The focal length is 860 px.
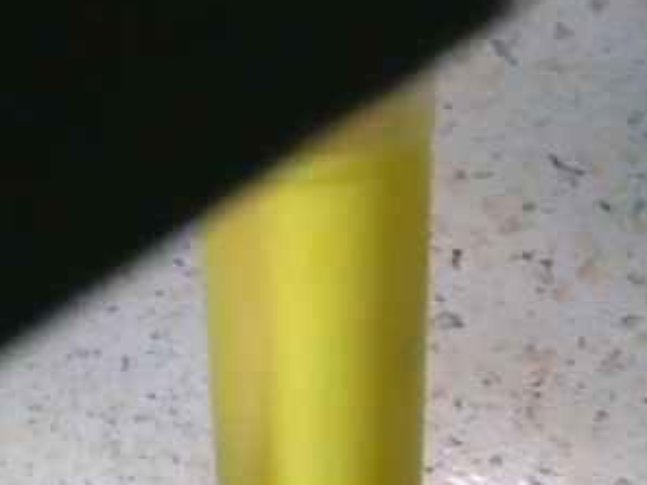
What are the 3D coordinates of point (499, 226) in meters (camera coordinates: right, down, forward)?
(0.031, -0.003, 0.152)

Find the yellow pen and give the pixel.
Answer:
[324,355]

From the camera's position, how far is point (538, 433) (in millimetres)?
150

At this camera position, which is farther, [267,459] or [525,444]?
[525,444]

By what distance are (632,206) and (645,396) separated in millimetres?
31

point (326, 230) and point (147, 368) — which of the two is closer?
point (326, 230)

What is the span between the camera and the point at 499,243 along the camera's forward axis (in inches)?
6.00

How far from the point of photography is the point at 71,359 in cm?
24.0

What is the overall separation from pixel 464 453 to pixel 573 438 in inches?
0.88

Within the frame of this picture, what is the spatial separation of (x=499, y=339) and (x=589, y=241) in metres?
0.02

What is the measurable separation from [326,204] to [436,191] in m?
0.11

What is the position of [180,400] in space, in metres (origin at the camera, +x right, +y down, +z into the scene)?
(-0.035, 0.039, 0.211)

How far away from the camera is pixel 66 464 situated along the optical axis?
24.5 centimetres

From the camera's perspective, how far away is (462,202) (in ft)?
0.51

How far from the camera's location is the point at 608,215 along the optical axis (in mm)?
140

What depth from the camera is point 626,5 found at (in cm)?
13.6

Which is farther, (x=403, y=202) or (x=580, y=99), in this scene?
(x=580, y=99)

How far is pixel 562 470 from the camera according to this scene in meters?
0.15
